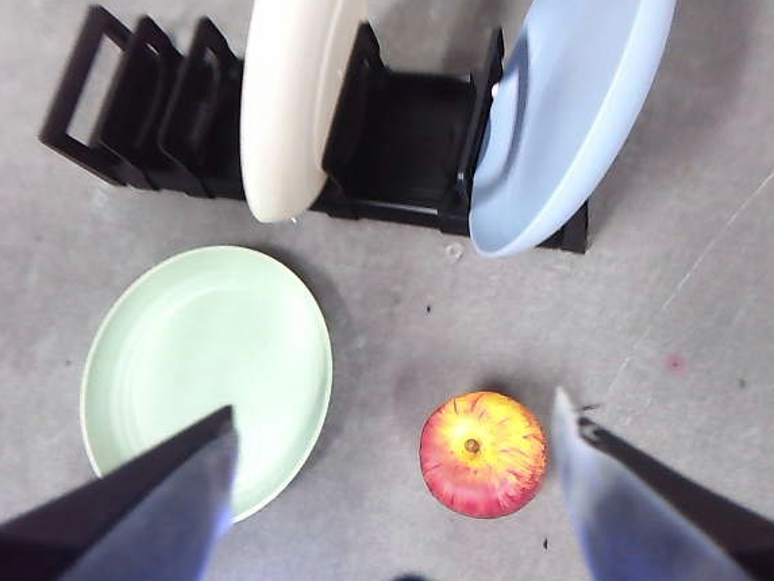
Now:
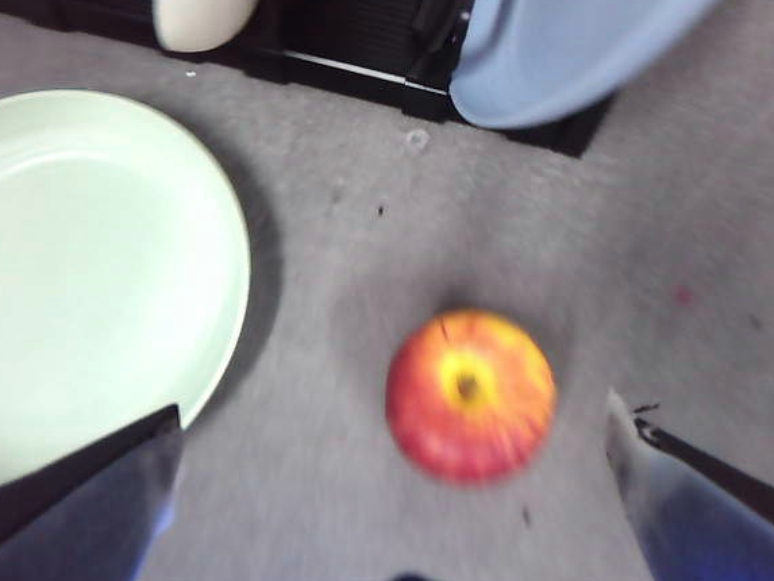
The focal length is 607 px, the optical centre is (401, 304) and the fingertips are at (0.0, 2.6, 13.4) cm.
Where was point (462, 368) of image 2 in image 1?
[467, 432]
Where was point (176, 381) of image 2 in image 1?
[290, 439]
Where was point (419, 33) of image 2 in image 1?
[449, 172]
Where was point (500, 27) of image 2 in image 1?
[511, 159]
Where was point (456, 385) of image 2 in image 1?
[463, 445]
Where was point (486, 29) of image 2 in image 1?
[500, 163]
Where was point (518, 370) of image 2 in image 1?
[507, 433]
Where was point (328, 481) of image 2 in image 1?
[396, 513]
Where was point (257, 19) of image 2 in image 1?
[329, 185]
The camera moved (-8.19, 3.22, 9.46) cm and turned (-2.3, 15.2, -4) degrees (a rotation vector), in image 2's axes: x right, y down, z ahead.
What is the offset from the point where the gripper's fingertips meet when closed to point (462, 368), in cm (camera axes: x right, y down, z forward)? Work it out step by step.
Same point in image 1: (467, 432)
Lens distortion: small
Without the rotation = (467, 432) rotated by (2.3, -15.2, 4) degrees = (297, 406)
Shift in x = 297 - 462 = -165 px
Pixels from centre = 297 - 401 = -104 px
Depth = (focal length * move right - pixels from centre * move ahead) / shift = (607 * (-8.19) - (-104) * 9.46) / (-165) = (-4971.33 - (-983.84)) / (-165) = -3987.49 / (-165) = 24.2 cm
Right of the camera = (x - centre x) * depth / focal length = (462 - 401) * 24.2 / 607 = 2.4 cm
Down from the camera = (y - centre y) * depth / focal length = (368 - 304) * 24.2 / 607 = 2.6 cm
From the fingertips = (right, down, depth) - fingertips = (2.4, 2.6, 24.2) - (0.0, 2.6, 13.4) = (2.4, 0.0, 10.8) cm
Is that point where the fingertips would close? no
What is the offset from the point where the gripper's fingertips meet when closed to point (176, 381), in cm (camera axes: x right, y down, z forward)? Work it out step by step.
Same point in image 1: (290, 439)
Lens distortion: small
Without the rotation = (290, 439) rotated by (2.3, -15.2, 4) degrees = (103, 410)
Shift in x = 103 - 176 = -73 px
Pixels from centre = 103 - 401 = -298 px
Depth = (focal length * move right - pixels from centre * move ahead) / shift = (607 * (-8.19) - (-298) * 9.46) / (-73) = (-4971.33 - (-2819.08)) / (-73) = -2152.25 / (-73) = 29.5 cm
Right of the camera = (x - centre x) * depth / focal length = (176 - 401) * 29.5 / 607 = -10.9 cm
Down from the camera = (y - centre y) * depth / focal length = (381 - 304) * 29.5 / 607 = 3.7 cm
From the fingertips = (right, down, depth) - fingertips = (-10.9, 3.7, 29.5) - (0.0, 2.6, 13.4) = (-10.9, 1.1, 16.1) cm
Is that point where the fingertips would close? no
